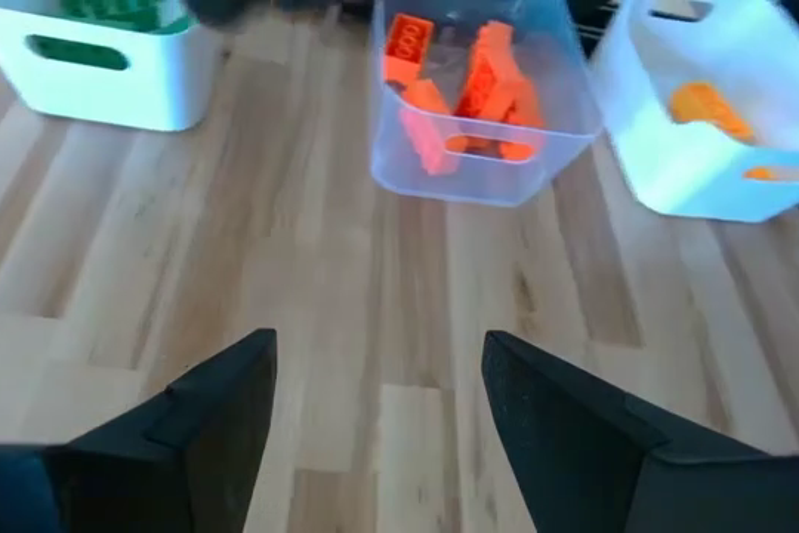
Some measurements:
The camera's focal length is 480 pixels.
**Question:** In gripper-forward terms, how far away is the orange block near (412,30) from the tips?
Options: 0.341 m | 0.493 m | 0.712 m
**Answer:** 0.341 m

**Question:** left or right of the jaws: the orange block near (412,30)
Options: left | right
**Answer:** right

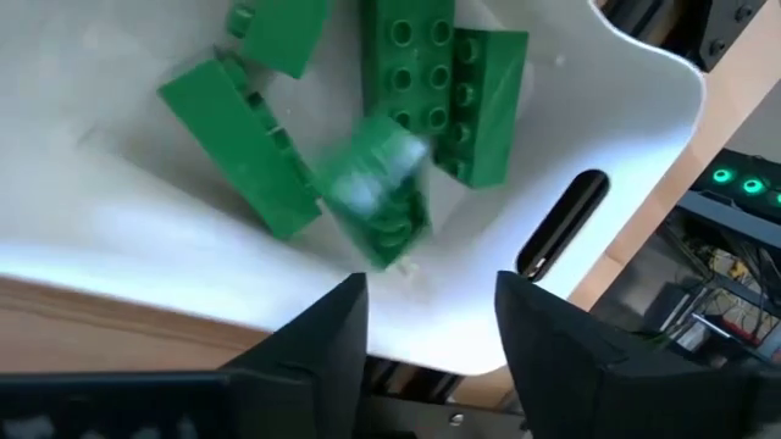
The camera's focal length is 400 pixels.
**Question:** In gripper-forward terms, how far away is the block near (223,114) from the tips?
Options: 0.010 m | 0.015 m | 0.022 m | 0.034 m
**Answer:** 0.034 m

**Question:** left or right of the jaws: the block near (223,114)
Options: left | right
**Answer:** left

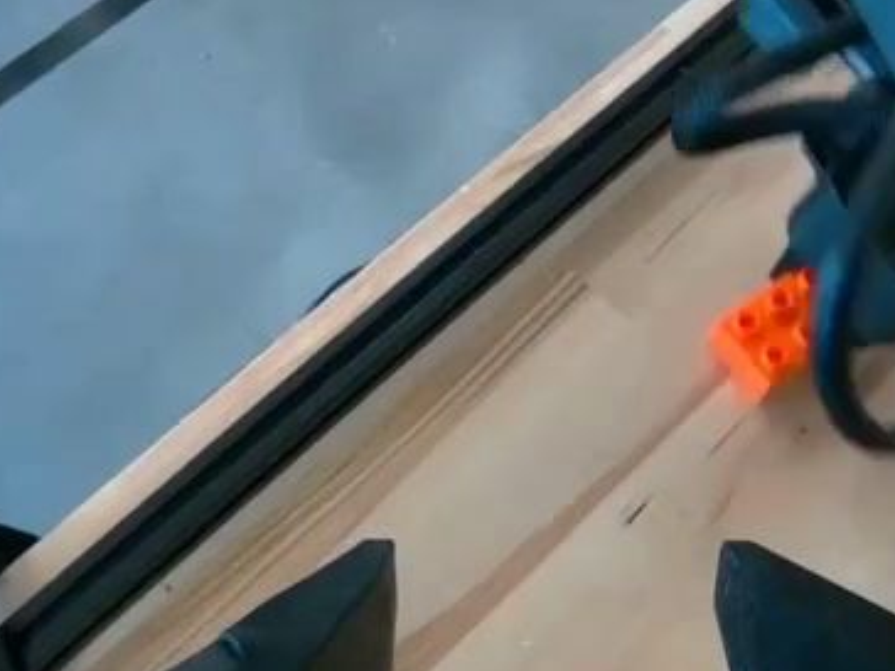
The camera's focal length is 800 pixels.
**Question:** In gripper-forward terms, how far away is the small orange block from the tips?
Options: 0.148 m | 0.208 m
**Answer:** 0.208 m

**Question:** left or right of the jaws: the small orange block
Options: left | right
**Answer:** right

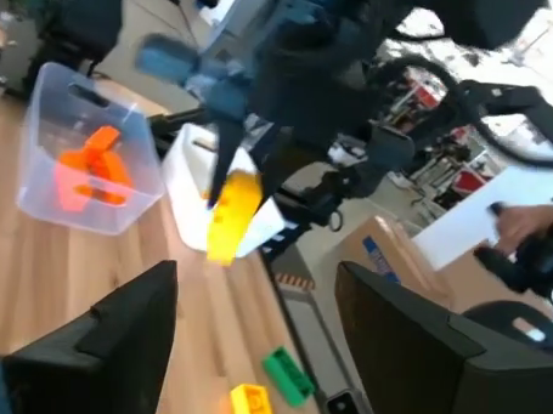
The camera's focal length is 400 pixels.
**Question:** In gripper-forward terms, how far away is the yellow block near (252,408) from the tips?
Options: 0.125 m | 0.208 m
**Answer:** 0.208 m

